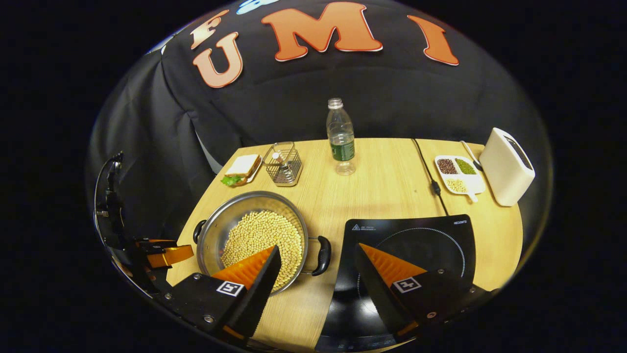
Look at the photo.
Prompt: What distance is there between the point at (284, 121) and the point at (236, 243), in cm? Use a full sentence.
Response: Between the point at (284, 121) and the point at (236, 243), the distance is 59.3 centimeters.

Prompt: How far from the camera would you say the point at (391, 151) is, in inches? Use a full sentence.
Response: The point at (391, 151) appears at a camera distance of 18.2 inches.

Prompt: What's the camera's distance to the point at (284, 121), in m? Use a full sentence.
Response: Looking through the camera, the point at (284, 121) is about 0.658 meters away.

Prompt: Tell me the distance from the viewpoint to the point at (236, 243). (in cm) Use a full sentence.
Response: The point at (236, 243) has a depth from the camera of 29.1 centimeters.

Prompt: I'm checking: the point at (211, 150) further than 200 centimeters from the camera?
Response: No

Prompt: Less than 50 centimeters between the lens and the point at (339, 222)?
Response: Yes

